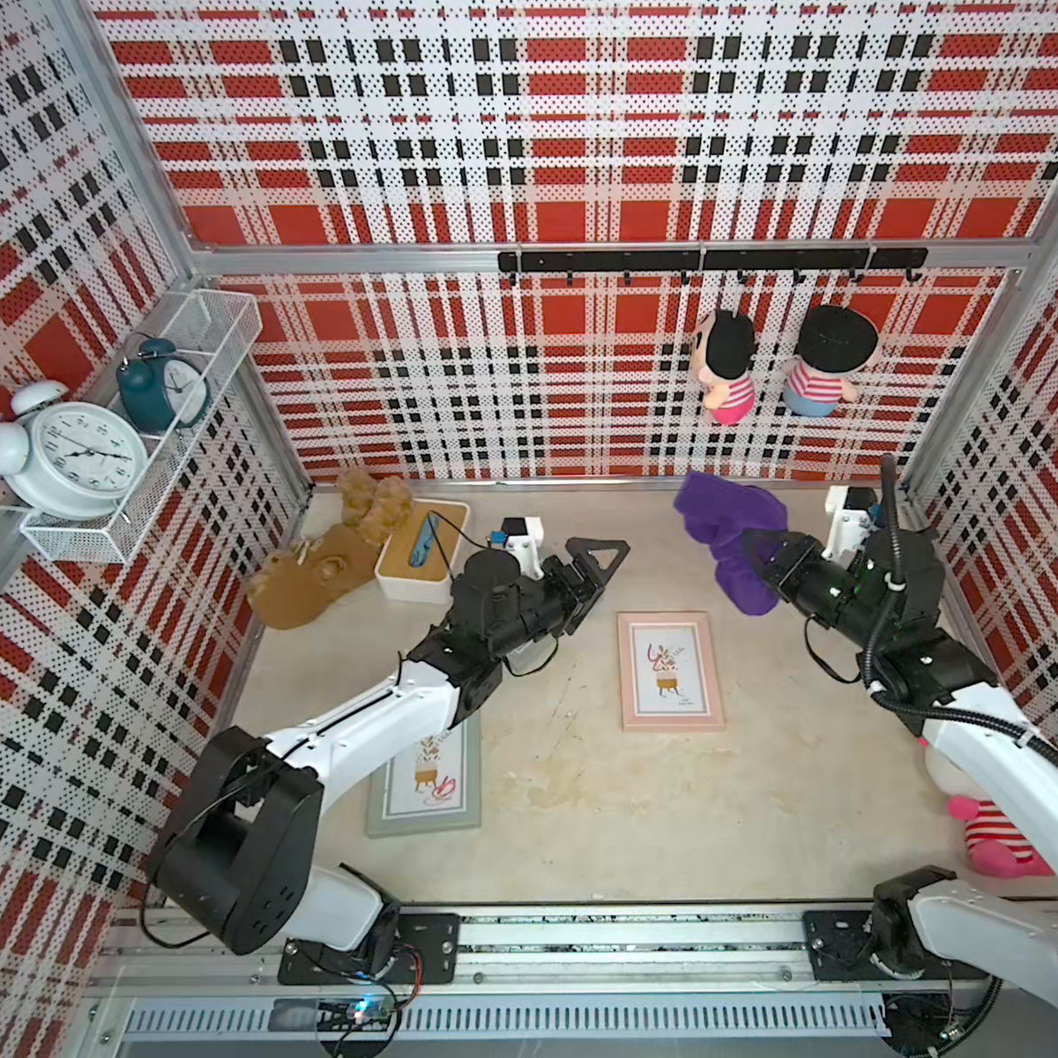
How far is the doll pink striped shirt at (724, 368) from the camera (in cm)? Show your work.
Edge pixels: (722, 310), (727, 426)
Physical span: about 17.5 cm
Span in pixels = sqrt((727 - 722)^2 + (426 - 310)^2) = 116 px
Focal length: about 650 px
Depth = focal length * physical span / span in pixels = 650 * 17.5 / 116 = 98.1 cm
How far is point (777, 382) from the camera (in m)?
1.129
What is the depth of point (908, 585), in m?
0.552
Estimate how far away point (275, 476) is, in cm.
119.9
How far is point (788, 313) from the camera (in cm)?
101.5
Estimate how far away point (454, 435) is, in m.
1.210
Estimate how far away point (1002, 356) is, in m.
1.017
